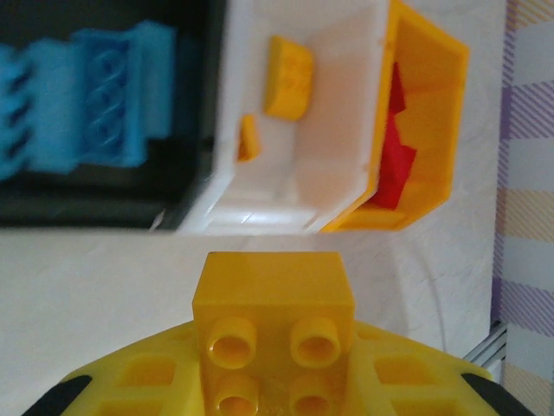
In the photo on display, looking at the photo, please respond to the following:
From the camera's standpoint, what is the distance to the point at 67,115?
17.4cm

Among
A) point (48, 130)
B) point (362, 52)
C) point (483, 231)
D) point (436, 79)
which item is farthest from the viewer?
point (483, 231)

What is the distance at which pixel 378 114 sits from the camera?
245 millimetres

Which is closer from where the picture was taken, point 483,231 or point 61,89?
point 61,89

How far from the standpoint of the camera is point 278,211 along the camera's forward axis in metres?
0.248

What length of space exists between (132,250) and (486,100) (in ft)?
1.721

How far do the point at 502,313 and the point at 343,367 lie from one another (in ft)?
2.477

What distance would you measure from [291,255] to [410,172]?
1.017ft

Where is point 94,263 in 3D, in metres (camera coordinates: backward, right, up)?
(-0.224, -0.118, -0.036)

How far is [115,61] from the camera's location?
0.174 m

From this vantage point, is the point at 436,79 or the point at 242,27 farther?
the point at 436,79

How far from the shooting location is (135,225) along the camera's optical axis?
0.663ft

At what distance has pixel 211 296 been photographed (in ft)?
0.221

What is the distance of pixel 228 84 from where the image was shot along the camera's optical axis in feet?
0.584

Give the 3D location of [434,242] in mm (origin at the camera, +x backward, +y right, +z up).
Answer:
(-466, 224, -46)

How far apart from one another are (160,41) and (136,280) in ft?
0.518

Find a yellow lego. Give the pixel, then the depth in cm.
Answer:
(273, 286), 7.0 cm

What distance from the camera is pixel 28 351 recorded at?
20.9 cm
